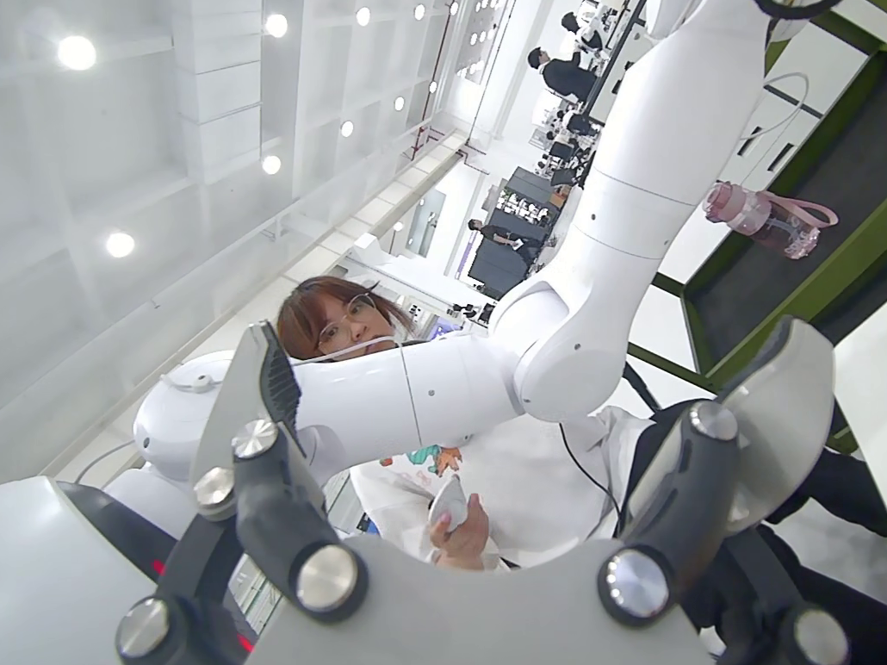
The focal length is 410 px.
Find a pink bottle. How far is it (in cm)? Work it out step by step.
Location: (782, 224)
Edge pixels: (756, 241), (778, 195)
Span in pixels = √((778 − 756)² + (241 − 195)²) = 51 px
Real span ≈ 8.8 cm
Depth = focal length × real span ÷ span in pixels = 410 × 8.8 ÷ 51 = 70.7 cm
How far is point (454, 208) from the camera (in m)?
6.513
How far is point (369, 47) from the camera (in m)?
5.355
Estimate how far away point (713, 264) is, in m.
0.946
